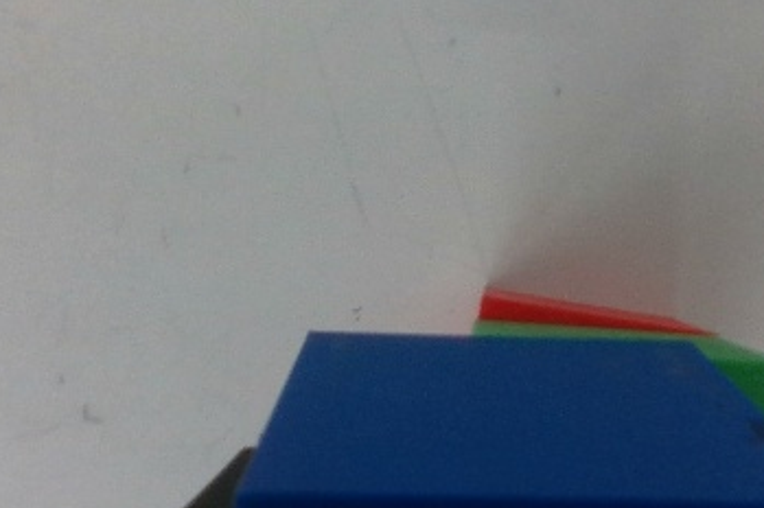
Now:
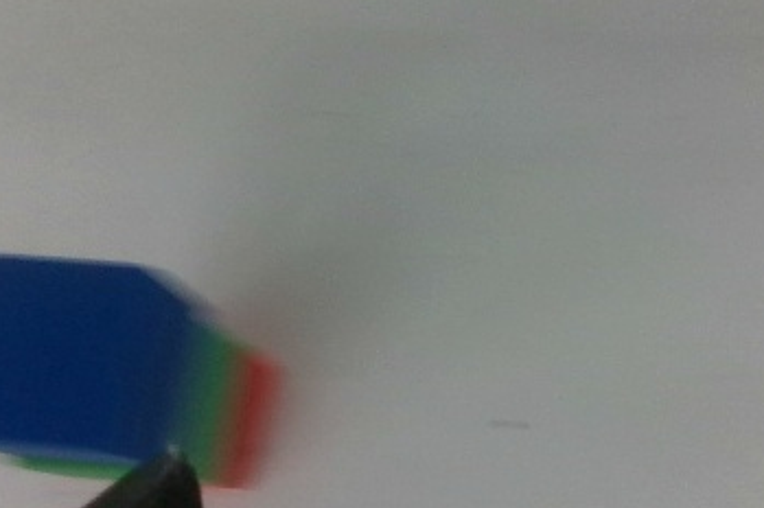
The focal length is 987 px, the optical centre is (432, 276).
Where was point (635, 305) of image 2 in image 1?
out of view
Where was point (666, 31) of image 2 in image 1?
out of view
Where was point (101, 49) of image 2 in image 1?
out of view
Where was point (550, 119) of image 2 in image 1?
out of view
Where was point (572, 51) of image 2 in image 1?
out of view
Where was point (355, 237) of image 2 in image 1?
out of view
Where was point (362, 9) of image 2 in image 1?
out of view
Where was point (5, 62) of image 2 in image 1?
out of view
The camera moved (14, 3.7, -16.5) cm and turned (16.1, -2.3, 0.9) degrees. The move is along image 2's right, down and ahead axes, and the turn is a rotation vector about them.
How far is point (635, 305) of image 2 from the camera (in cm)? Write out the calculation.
Same point in image 1: out of view, so can't triangulate
Depth by eye ≈ 40.1 cm
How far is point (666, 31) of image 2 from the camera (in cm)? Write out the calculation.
Same point in image 1: out of view, so can't triangulate
Depth by eye ≈ 43.9 cm
